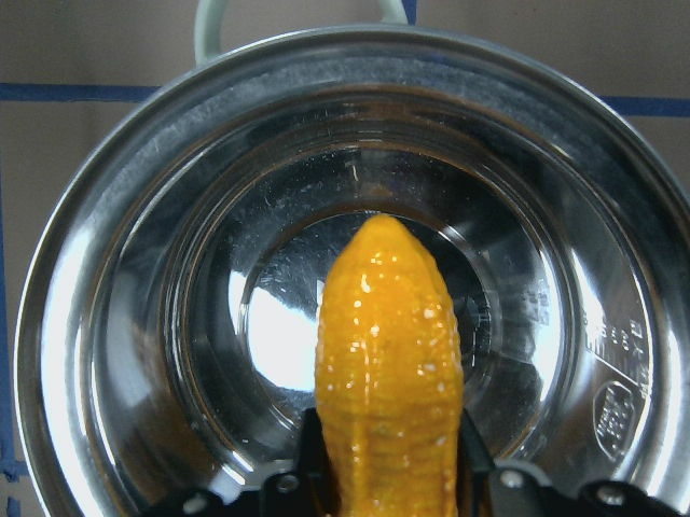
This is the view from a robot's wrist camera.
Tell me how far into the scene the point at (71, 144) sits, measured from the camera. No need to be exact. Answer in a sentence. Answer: The distance between the lens and the point at (71, 144) is 30 cm.
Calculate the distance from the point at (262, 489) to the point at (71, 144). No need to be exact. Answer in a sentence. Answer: The distance from the point at (262, 489) to the point at (71, 144) is 26 cm.
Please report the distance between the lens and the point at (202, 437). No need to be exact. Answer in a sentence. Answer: Seen from the camera, the point at (202, 437) lies at a depth of 24 cm.
